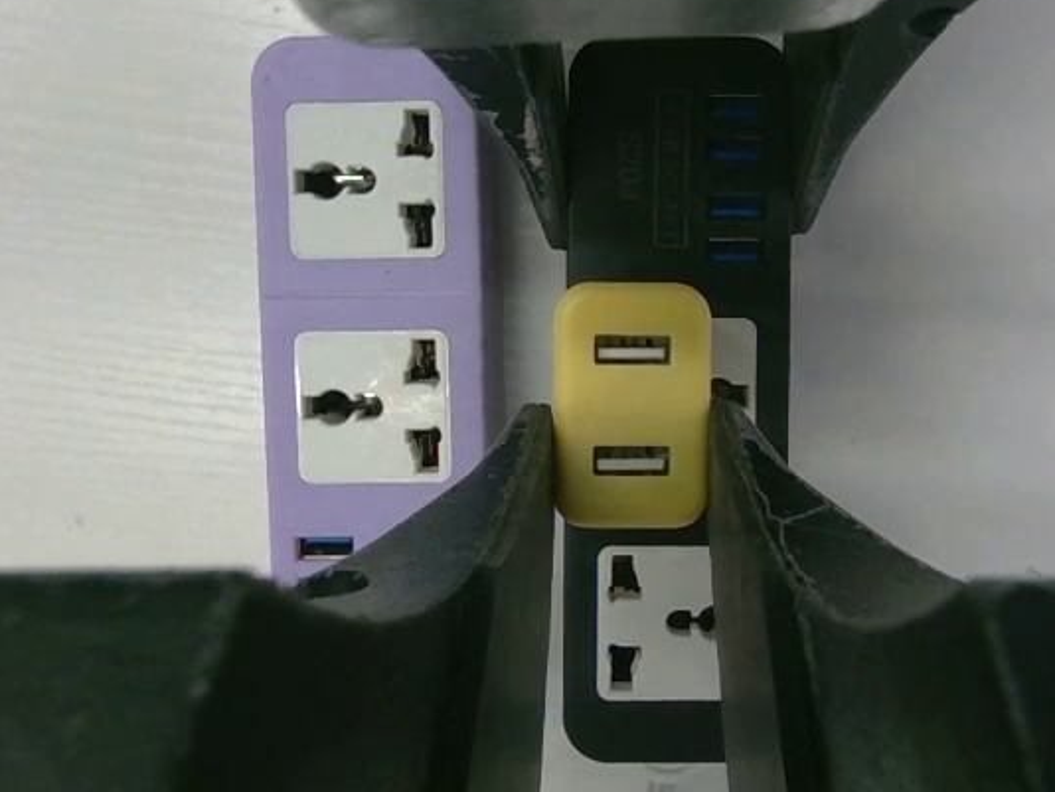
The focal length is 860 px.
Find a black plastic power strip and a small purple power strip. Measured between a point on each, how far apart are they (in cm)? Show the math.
Black plastic power strip: pixel (678, 101), depth ≈ 18.4 cm
Small purple power strip: pixel (382, 388), depth ≈ 18.7 cm
Difference in the image plane ≈ 9.0 cm
Depth difference = 18.7 - 18.4 = 0.3 cm
Total distance = √(difference in the image plane² + depth difference²) = √(9.0² + 0.3²) = 9.0 cm
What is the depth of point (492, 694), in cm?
7.3
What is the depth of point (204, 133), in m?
0.212
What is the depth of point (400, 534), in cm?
8.9
